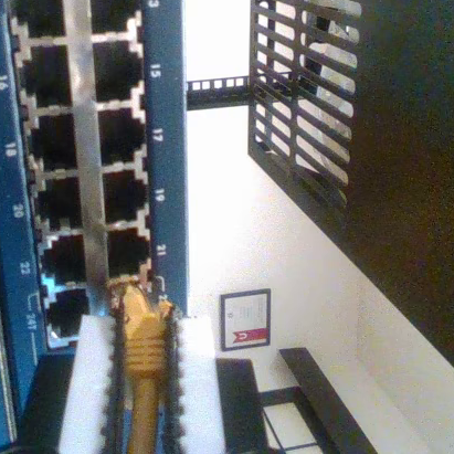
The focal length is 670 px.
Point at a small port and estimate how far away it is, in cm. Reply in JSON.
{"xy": [118, 66], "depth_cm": 13.9}
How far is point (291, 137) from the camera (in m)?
0.503
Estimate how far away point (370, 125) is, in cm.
37.5
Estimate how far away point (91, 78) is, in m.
0.137
